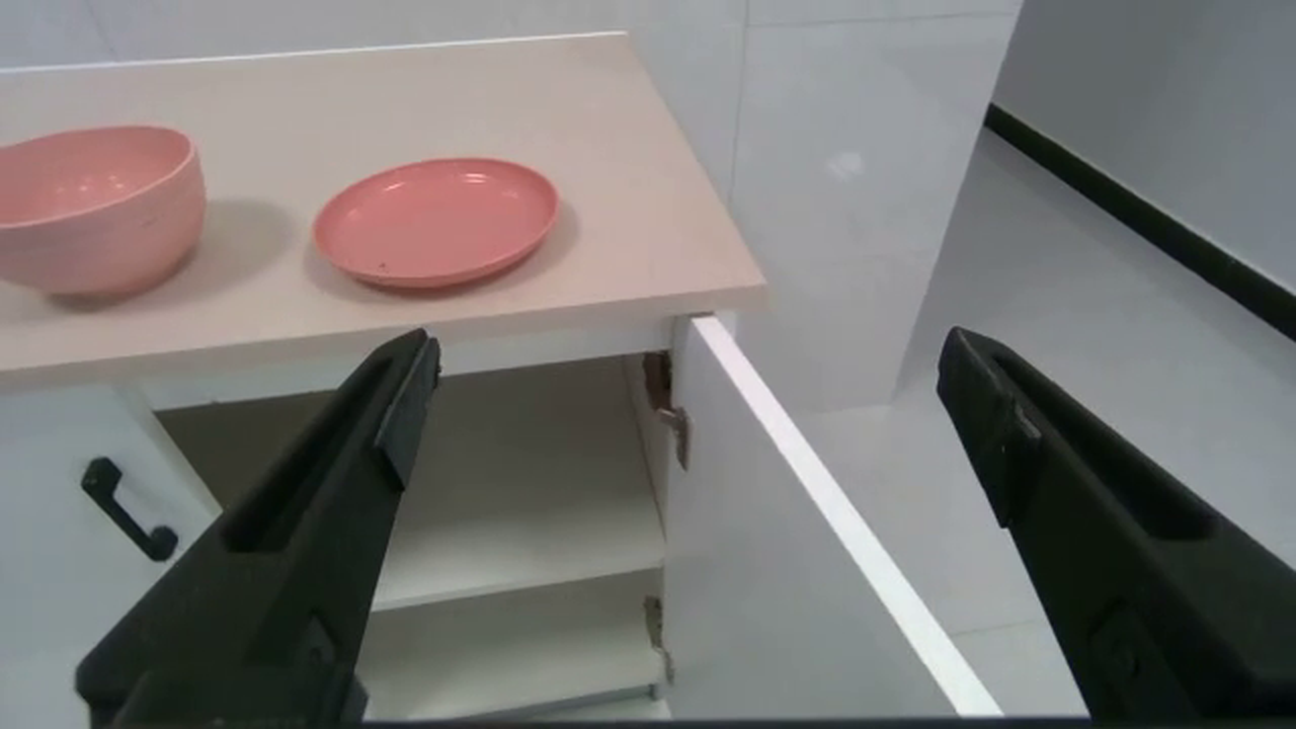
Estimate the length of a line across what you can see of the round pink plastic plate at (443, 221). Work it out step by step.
Actual size ≈ 16.6 cm
Opposite edges: (318, 247), (557, 199)
Size in the image = √((557 - 318)² + (247 - 199)²) = 244 px
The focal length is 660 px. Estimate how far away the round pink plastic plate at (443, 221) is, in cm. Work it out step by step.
Distance from the camera = focal length · actual size / size in the image = 660 · 16.6 / 244 = 44.9 cm
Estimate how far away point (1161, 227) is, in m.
1.680
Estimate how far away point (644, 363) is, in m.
0.566
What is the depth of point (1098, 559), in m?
0.080
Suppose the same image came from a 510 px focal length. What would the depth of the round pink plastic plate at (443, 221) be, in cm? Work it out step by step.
Distance from the camera = focal length · actual size / size in the image = 510 · 16.6 / 244 = 34.7 cm
